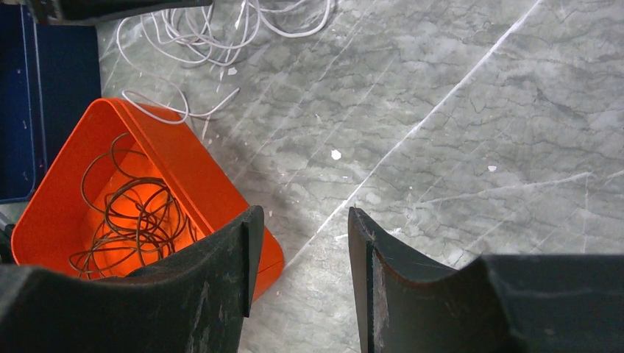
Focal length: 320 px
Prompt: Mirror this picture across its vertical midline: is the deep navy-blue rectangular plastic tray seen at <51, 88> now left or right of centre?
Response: Right

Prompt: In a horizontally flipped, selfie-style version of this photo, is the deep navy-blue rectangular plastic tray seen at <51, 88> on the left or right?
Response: Right

